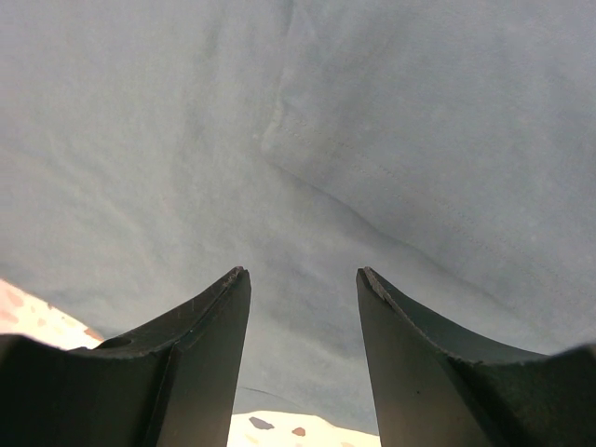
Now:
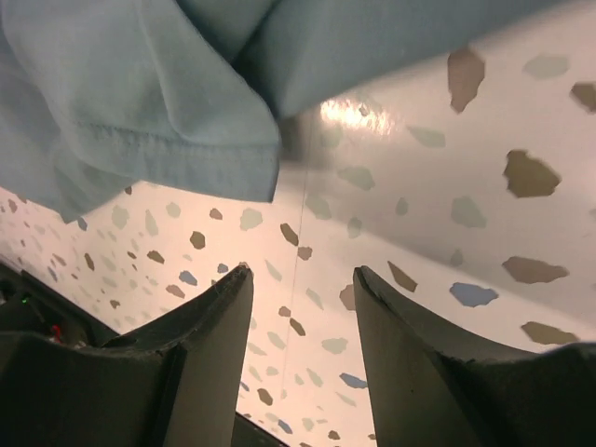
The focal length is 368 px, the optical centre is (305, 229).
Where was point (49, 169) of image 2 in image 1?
out of view
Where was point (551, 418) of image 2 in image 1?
on the gripper
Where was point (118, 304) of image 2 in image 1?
hidden
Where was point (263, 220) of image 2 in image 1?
hidden
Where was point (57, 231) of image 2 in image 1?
out of view
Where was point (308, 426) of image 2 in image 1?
out of view
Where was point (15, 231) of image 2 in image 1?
out of view
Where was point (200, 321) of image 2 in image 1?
on the gripper
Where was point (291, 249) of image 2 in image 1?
hidden
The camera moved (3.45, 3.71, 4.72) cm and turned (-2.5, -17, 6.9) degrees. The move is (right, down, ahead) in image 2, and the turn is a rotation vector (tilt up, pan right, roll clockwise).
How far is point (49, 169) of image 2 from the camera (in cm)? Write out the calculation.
Match in image 1: out of view, so can't triangulate
Depth ≈ 28.9 cm
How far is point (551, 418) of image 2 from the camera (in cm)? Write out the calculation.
Match in image 1: it moves with the camera, so can't triangulate
Depth ≈ 3.6 cm
